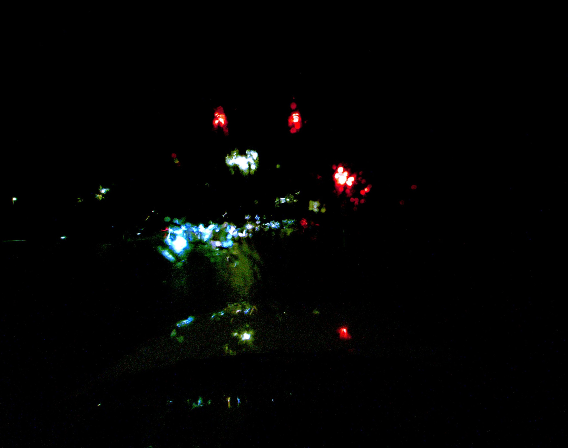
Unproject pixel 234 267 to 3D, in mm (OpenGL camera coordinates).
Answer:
(-1915, -1561, -7567)

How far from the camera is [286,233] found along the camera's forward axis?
232ft

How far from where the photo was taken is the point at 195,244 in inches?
745

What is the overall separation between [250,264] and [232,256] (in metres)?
2.36

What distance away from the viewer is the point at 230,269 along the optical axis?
7155 mm

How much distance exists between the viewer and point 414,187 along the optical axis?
517cm

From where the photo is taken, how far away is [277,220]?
70826 millimetres

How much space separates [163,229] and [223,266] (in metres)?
33.6

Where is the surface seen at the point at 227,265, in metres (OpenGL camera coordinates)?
(-2.23, -1.54, -7.79)

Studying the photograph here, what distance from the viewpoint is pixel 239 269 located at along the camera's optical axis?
7.20 meters

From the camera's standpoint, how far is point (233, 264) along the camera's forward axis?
8.03 meters

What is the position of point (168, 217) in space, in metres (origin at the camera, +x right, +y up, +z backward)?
(-17.93, 0.82, -31.85)

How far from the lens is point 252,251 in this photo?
11.4m

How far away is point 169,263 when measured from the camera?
8.28 meters
